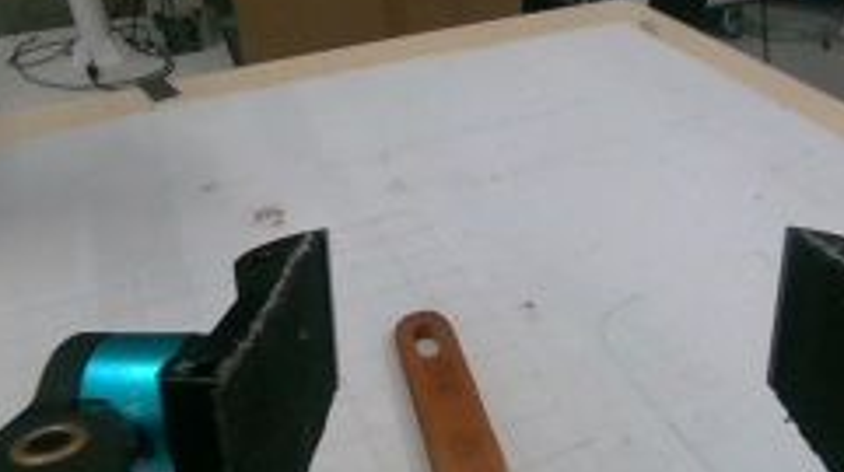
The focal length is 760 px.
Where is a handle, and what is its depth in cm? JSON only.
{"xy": [464, 449], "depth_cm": 26.6}
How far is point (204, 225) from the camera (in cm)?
40.4
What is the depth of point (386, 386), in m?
0.303
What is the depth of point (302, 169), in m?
0.451
